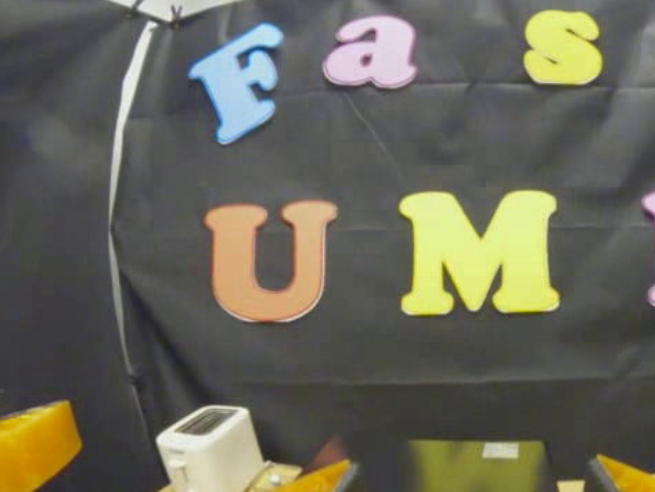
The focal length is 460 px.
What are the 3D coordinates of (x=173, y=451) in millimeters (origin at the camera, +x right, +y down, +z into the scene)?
(-313, 398, 699)

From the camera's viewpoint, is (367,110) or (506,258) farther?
(367,110)

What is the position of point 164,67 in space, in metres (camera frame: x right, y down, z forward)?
(-0.506, -0.571, 1.106)

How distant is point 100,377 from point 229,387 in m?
0.323

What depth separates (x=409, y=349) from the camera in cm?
95.3

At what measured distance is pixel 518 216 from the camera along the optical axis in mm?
913

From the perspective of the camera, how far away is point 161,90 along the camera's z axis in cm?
109.4

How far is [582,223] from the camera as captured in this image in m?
0.857

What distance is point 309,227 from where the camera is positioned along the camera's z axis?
102.2 centimetres

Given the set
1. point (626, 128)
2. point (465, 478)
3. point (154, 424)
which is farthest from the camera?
point (154, 424)

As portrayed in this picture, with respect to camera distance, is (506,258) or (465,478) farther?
(506,258)

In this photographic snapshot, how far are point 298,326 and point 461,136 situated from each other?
618 mm

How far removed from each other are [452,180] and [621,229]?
0.409m

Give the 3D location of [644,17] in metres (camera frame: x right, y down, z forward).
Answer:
(0.765, -0.760, 0.817)

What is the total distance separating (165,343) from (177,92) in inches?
28.44

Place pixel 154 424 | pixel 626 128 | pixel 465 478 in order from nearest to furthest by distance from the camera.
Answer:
pixel 465 478
pixel 626 128
pixel 154 424

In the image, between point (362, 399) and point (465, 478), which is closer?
point (465, 478)

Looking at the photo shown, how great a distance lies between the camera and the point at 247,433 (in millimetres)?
838

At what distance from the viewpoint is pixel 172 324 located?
98.7 centimetres

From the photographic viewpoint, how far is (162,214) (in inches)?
40.72

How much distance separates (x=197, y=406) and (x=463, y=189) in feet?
2.846

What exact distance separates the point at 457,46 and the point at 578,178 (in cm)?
48.4

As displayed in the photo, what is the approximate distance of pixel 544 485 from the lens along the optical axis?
41.0 centimetres
